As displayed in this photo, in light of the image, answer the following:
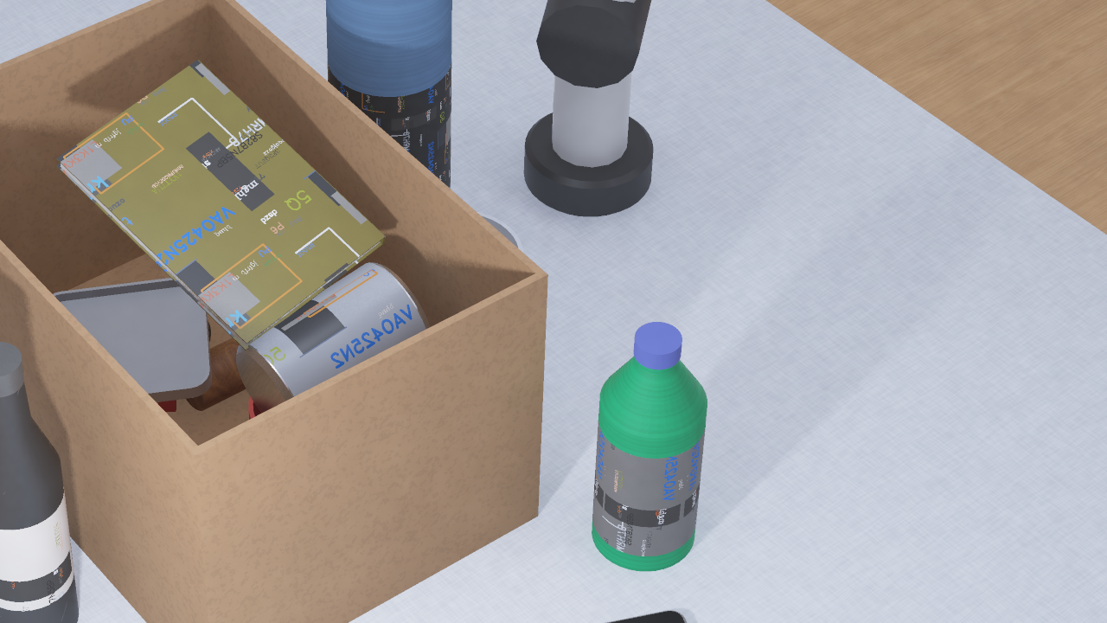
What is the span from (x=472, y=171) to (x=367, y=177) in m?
0.284

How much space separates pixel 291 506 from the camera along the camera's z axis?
1.757 meters

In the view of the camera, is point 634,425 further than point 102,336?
No

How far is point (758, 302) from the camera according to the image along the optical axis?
2103mm

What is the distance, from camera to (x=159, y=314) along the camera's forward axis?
200.0cm

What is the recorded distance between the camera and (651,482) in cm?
185.0

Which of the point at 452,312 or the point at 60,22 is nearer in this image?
the point at 452,312

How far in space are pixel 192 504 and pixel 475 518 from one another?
0.817ft

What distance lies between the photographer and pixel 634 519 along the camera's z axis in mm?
1876

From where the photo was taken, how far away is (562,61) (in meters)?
2.075

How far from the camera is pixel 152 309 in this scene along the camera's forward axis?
6.571 ft

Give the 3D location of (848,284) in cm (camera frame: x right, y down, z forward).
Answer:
(21.7, -2.0, 212.0)

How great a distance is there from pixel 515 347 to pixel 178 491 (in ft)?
0.776

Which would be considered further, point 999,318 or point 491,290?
point 999,318

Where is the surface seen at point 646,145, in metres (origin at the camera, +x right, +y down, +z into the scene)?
(0.070, -0.124, 2.174)

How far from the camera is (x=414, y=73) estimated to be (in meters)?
2.007

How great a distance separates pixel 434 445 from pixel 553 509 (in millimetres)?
157
